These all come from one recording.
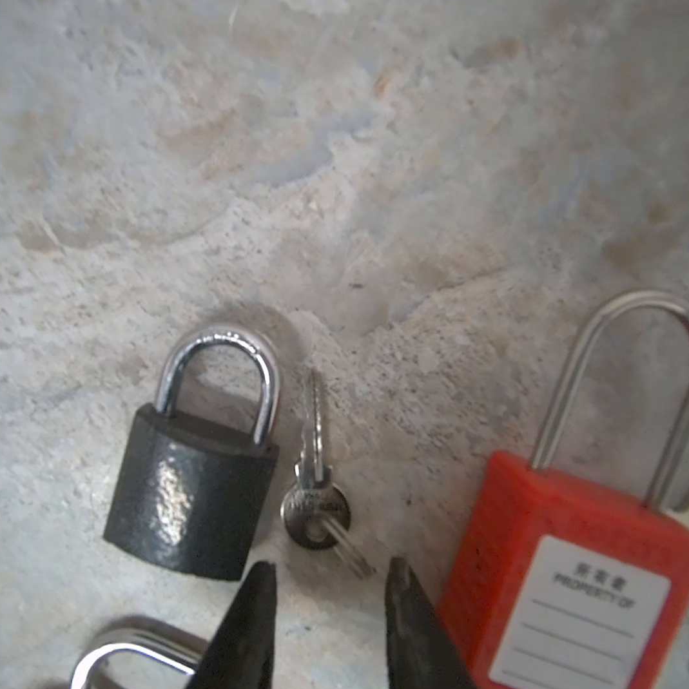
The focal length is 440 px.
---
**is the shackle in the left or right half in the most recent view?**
Right.

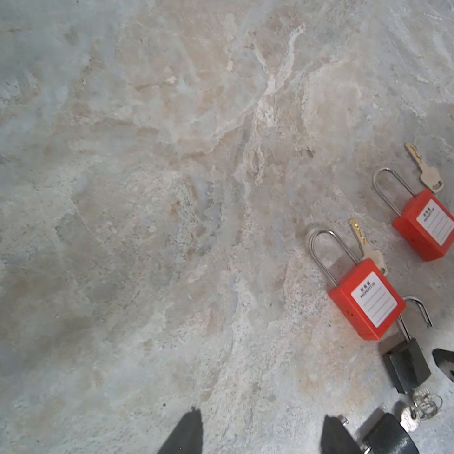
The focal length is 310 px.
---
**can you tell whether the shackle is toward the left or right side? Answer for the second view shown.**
Right.

